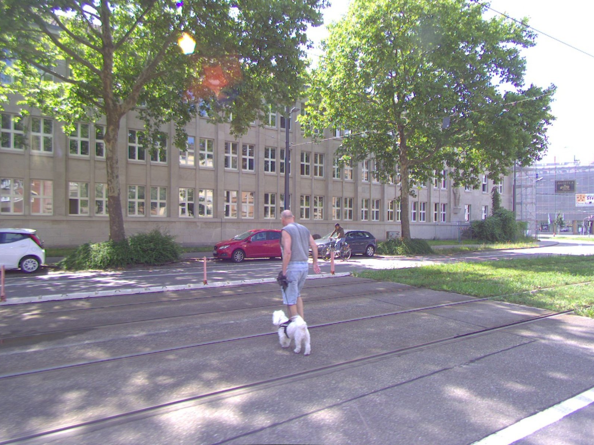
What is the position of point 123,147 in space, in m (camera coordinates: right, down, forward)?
(-11.08, -4.58, 22.92)

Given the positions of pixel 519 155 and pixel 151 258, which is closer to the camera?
pixel 151 258

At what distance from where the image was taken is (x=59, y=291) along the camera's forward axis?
7.36 metres

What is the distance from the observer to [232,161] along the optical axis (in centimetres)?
2779

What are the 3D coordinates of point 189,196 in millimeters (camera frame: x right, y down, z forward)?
(-9209, -2125, 31044)

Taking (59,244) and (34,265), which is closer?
(34,265)

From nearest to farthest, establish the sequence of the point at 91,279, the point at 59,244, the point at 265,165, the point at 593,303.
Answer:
the point at 593,303 < the point at 91,279 < the point at 59,244 < the point at 265,165

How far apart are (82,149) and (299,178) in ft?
55.0

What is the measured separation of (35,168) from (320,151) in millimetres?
20589

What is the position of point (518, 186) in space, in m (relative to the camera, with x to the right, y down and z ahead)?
(26.39, -4.17, 44.86)

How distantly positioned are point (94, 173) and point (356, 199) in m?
21.1

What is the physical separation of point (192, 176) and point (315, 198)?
10772 mm

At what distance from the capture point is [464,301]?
7.05m

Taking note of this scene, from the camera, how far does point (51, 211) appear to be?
20920 mm

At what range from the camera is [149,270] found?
12.1 metres

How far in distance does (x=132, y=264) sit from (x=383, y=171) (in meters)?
21.8

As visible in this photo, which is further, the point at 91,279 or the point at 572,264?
the point at 572,264

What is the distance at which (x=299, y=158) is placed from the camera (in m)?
30.5

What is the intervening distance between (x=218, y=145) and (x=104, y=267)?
15046mm

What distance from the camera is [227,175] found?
27.0m

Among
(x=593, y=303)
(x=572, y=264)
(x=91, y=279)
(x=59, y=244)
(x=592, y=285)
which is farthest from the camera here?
(x=59, y=244)

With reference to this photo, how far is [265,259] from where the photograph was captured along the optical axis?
16198 millimetres

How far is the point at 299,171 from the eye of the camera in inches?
1400
